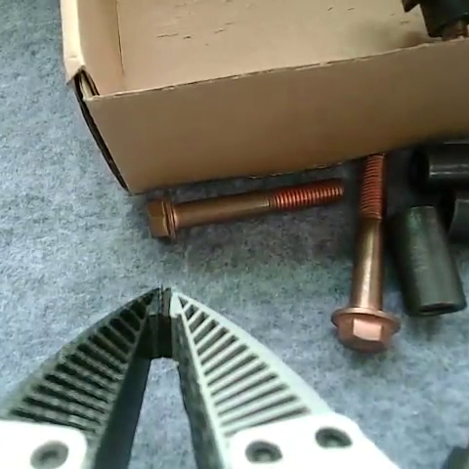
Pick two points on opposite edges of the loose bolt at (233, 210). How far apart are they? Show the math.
Actual span ≈ 6.8 cm
Opposite edges: (149, 220), (341, 198)
Span in the image = √((341 - 149)² + (220 - 198)²) = 193 px
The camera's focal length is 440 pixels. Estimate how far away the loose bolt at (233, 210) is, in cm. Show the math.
Depth = focal length × actual span / span in the image = 440 × 6.8 / 193 = 15.5 cm
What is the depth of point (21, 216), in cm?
16.9
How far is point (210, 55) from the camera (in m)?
0.18
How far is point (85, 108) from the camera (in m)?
0.12
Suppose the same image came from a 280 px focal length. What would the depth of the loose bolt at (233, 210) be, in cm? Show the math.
Depth = focal length × actual span / span in the image = 280 × 6.8 / 193 = 9.9 cm
